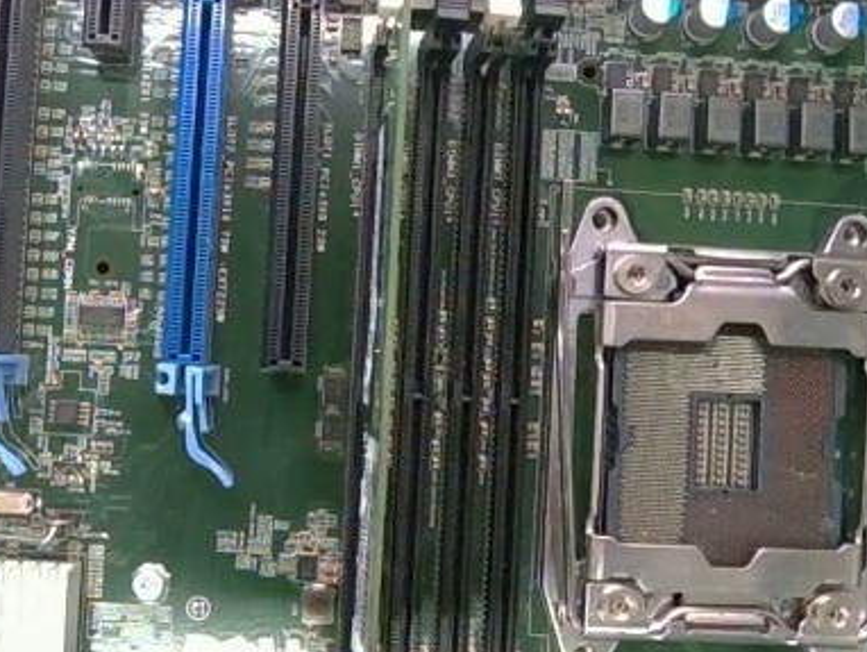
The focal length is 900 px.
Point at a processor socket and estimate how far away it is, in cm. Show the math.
Position in the image: (722, 512)
Endpoints: (729, 642), (743, 249)
Apparent span = sqrt((743 - 729)**2 + (642 - 249)**2) = 393 px
Physical span ~ 8.4 cm
Depth = focal length * physical span / apparent span = 900 * 8.4 / 393 = 19.2 cm
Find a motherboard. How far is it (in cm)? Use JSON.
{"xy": [223, 241], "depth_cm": 19.4}
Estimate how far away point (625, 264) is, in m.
0.19
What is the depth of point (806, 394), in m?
0.19
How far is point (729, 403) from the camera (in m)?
0.19
